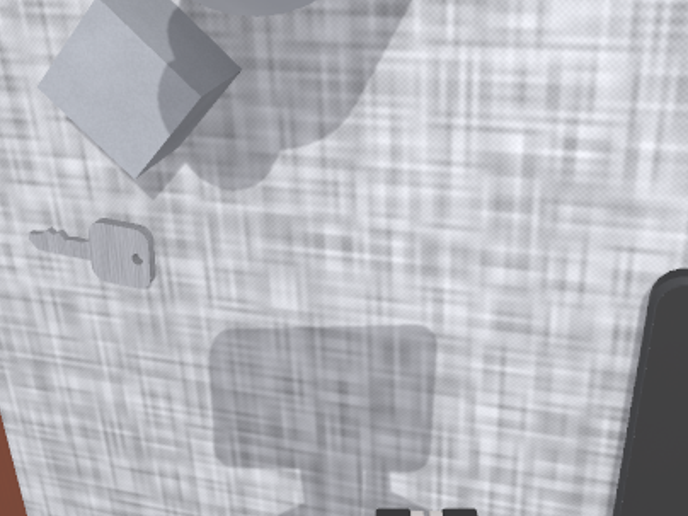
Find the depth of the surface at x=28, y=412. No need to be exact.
14 in
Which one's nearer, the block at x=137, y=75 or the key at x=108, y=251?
the block
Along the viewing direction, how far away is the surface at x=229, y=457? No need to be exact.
13 in
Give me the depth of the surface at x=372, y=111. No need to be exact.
10 in
